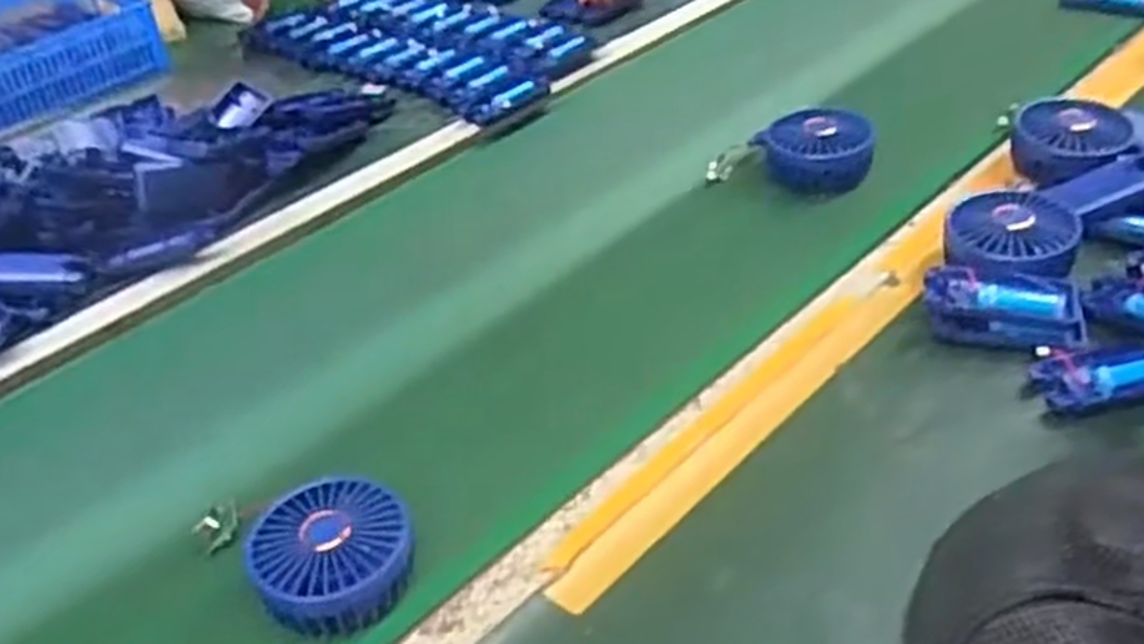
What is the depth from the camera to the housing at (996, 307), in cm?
70.5
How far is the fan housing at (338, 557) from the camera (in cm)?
60.0
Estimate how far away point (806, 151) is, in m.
0.854
